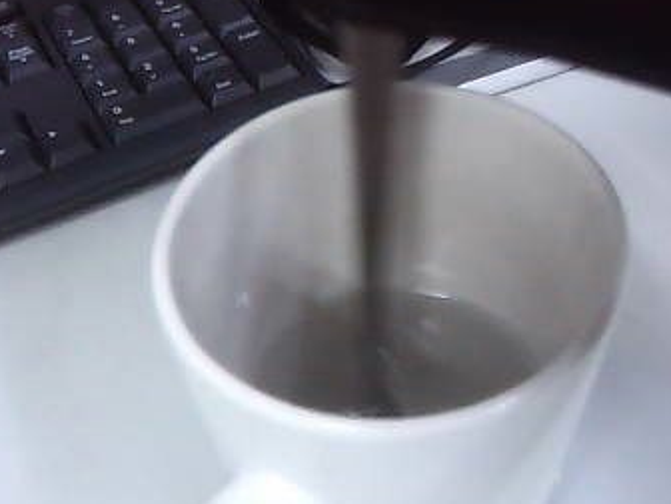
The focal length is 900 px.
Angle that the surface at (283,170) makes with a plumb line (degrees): 6 degrees
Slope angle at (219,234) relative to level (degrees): 86 degrees
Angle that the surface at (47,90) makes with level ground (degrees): 1 degree
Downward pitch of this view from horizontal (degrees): 48 degrees
